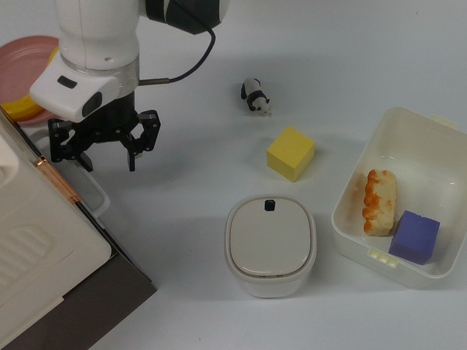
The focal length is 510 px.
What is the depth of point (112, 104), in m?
0.617
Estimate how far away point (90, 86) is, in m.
0.565
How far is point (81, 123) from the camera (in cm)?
65.7
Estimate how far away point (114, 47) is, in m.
0.552
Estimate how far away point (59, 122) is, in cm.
66.1
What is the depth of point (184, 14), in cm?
58.9
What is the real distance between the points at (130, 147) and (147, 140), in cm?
2.7
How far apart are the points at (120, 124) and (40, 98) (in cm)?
11.1
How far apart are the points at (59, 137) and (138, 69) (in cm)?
15.2
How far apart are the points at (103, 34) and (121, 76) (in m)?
0.066
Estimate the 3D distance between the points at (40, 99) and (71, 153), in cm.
15.1
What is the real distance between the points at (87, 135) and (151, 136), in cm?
8.5
